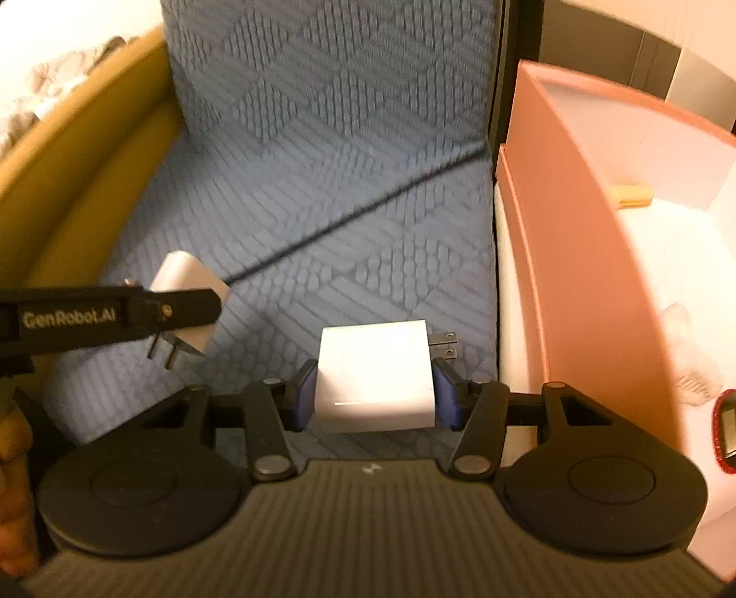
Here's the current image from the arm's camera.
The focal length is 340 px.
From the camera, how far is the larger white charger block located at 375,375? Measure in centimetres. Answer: 12.1 centimeters
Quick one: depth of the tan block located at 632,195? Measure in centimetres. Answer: 25.6 centimeters
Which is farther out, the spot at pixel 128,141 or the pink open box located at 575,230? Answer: the spot at pixel 128,141
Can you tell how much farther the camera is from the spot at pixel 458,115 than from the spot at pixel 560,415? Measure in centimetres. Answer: 22.0 centimeters
